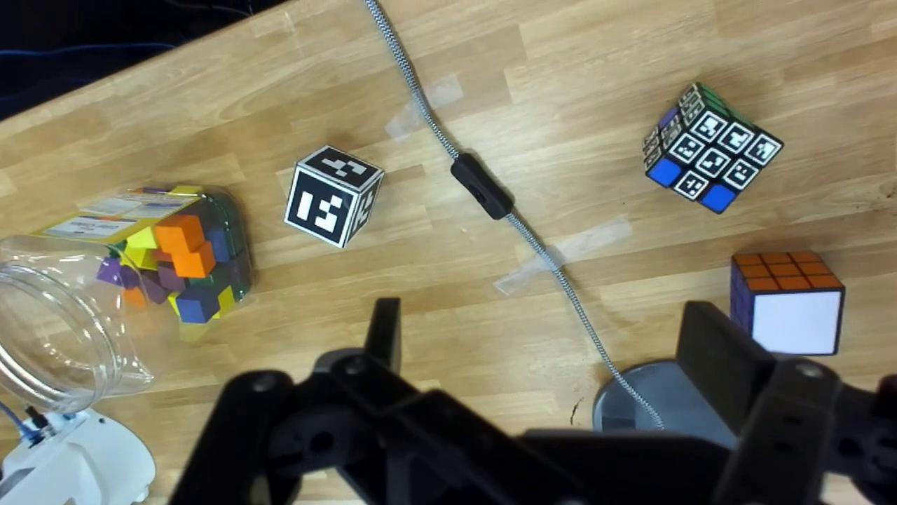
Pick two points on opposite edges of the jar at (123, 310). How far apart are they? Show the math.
Real size: about 16.4 cm
Edge pixels: (90, 204), (148, 387)
Apparent size = sqrt((148 - 90)^2 + (387 - 204)^2) = 192 px
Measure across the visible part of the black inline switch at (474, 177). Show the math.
Real size: about 6.0 cm
Edge pixels: (456, 158), (507, 214)
Apparent size = sqrt((507 - 456)^2 + (214 - 158)^2) = 76 px
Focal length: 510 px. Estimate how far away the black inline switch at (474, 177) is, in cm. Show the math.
Distance from the camera = focal length * real size / apparent size = 510 * 6.0 / 76 = 40.3 cm
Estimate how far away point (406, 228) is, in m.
0.461
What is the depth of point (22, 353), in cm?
37.4
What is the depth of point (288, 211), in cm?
41.7
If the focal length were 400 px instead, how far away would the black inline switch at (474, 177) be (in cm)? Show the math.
Distance from the camera = focal length * real size / apparent size = 400 * 6.0 / 76 = 31.6 cm
